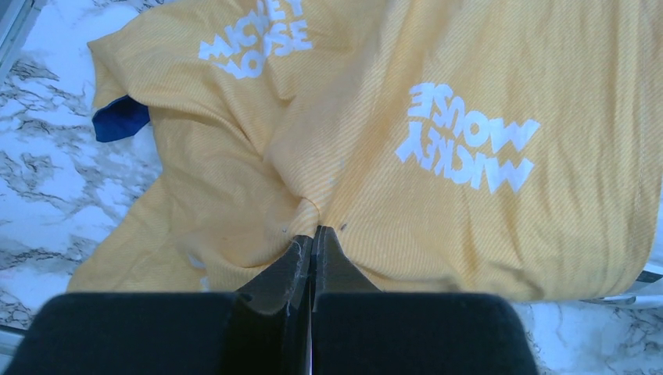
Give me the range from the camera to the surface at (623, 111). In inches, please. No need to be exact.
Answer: 9 in.
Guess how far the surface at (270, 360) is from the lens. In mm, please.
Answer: 52 mm.
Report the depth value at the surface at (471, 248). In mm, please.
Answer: 214 mm.
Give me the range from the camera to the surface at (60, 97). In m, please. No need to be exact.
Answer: 0.33 m.
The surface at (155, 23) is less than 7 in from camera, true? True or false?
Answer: False.
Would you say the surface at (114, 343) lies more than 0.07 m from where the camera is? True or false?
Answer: False.
